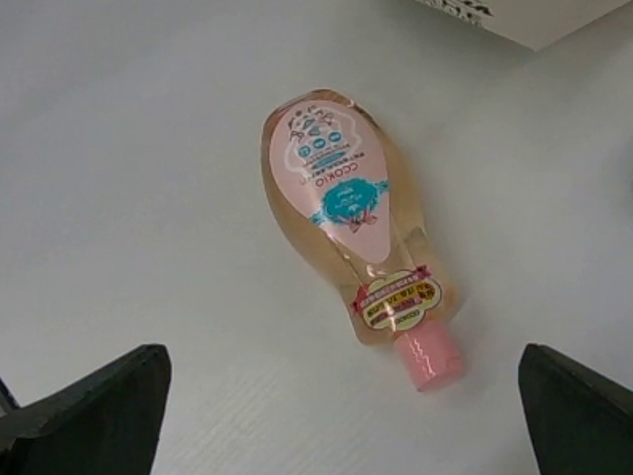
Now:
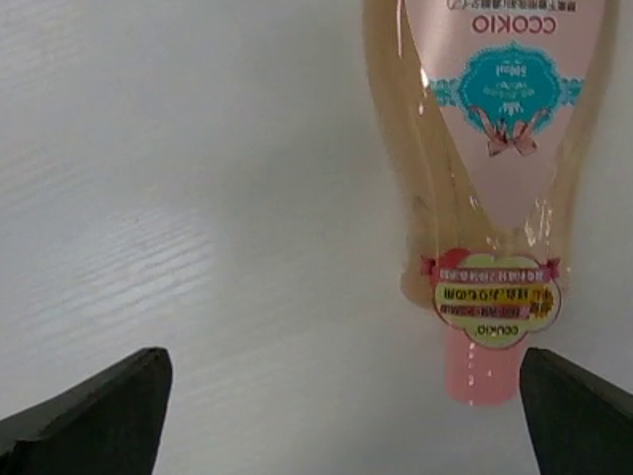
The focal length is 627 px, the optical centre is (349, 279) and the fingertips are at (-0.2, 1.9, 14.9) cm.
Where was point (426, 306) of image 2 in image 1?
[377, 341]
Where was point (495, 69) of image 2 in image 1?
[336, 195]
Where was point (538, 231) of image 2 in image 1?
[406, 258]
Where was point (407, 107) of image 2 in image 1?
[311, 241]
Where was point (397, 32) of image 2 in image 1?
[288, 208]
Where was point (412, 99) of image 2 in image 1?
[309, 234]
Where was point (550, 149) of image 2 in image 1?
[385, 214]
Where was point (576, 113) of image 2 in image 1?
[392, 194]
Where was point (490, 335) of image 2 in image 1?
[403, 322]
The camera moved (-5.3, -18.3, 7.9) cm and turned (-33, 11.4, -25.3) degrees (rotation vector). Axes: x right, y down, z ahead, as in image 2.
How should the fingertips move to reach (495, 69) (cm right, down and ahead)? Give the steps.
Same point in image 1: (336, 195)
Lens distortion: small
Without the rotation = (336, 195) rotated by (33, -11.4, 25.3) degrees = (335, -282)
Parallax in y = -282 - 69 = -351 px
Pixels from centre = -282 - 279 = -561 px
Depth = (focal length · move down - pixels from centre · move ahead) / parallax = (627 · (-18.3) - (-561) · 7.9) / (-351) = (-11474.1 - (-4431.9)) / (-351) = -7042.2 / (-351) = 20.1 cm
Right of the camera = (x - centre x) · depth / focal length = (495 - 349) · 20.1 / 627 = 4.7 cm
Down from the camera = (y - centre y) · depth / focal length = (69 - 279) · 20.1 / 627 = -6.7 cm
From the fingertips = (right, down, depth) - fingertips = (4.7, -6.7, 20.1) - (-0.2, 1.9, 14.9) = (4.9, -8.6, 5.2) cm
Between the fingers? no
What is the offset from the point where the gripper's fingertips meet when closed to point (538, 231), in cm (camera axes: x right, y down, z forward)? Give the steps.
Same point in image 1: (406, 258)
Lens distortion: small
Without the rotation = (406, 258) rotated by (33, -11.4, 25.3) degrees = (376, -141)
Parallax in y = -141 - 231 = -372 px
Pixels from centre = -141 - 279 = -420 px
Depth = (focal length · move down - pixels from centre · move ahead) / parallax = (627 · (-18.3) - (-420) · 7.9) / (-372) = (-11474.1 - (-3318)) / (-372) = -8156.1 / (-372) = 21.9 cm
Right of the camera = (x - centre x) · depth / focal length = (538 - 349) · 21.9 / 627 = 6.6 cm
Down from the camera = (y - centre y) · depth / focal length = (231 - 279) · 21.9 / 627 = -1.7 cm
From the fingertips = (right, down, depth) - fingertips = (6.6, -1.7, 21.9) - (-0.2, 1.9, 14.9) = (6.8, -3.6, 7.0) cm
Between the fingers? no
